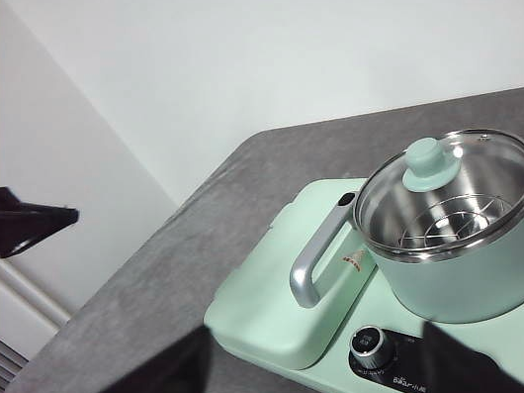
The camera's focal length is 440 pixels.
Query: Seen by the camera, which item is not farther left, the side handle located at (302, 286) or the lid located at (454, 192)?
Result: the lid
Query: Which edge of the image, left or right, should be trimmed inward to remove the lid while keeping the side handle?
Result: right
